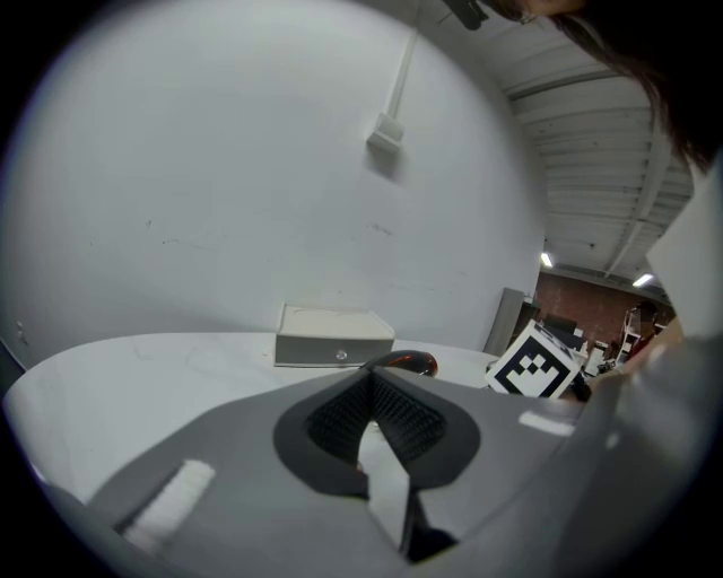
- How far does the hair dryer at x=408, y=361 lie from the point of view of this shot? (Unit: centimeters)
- I'd say 22.9 cm.
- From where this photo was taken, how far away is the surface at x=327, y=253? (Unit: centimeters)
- About 40.6 cm from the camera.
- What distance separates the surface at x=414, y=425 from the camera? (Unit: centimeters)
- Its depth is about 6.7 cm.
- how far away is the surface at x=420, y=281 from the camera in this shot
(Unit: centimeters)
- Roughly 55.4 cm from the viewpoint.
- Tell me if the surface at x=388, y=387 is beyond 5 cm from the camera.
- Yep
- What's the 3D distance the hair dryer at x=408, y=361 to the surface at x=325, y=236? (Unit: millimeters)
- Around 323 mm.
